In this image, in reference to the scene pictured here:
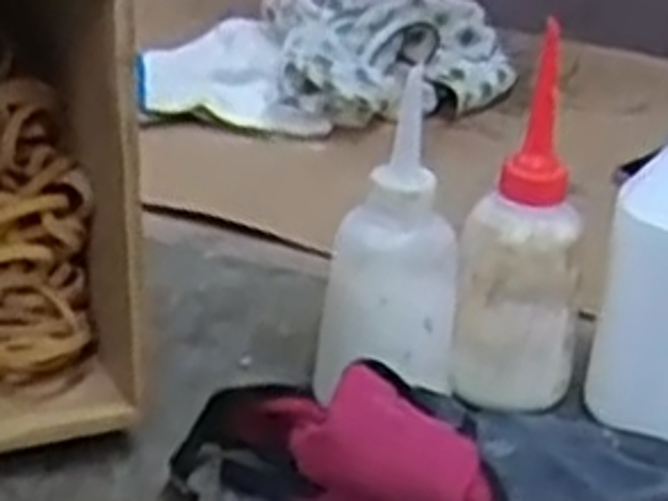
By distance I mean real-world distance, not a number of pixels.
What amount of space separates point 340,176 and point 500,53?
17.2 centimetres

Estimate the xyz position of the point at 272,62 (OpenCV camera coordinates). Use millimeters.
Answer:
(-43, -130, 1001)

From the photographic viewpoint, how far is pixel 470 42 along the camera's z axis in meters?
1.079

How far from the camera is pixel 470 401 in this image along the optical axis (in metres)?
0.664

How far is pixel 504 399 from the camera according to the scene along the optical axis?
67.5cm

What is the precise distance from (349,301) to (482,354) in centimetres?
7.8

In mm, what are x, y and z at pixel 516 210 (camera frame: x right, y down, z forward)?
(81, -18, 650)

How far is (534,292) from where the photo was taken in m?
0.660

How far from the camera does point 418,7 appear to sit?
1027mm

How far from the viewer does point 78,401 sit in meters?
0.622

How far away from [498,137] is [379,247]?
46.3cm

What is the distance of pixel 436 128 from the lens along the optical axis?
1.034 meters

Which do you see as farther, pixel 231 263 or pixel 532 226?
pixel 231 263

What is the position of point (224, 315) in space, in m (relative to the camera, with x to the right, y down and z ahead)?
(-0.056, 0.033, 0.737)

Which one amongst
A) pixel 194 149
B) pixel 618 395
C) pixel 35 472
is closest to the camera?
pixel 35 472

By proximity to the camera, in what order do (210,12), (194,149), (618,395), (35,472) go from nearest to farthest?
(35,472) < (618,395) < (194,149) < (210,12)

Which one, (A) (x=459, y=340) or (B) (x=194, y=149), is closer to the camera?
(A) (x=459, y=340)

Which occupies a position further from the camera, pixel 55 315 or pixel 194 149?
pixel 194 149

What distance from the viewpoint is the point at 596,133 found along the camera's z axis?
42.78 inches

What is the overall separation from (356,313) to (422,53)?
18.50 inches

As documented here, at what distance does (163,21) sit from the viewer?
4.243ft

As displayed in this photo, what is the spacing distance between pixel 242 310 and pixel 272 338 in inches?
1.05

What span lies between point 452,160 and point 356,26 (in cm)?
11.8
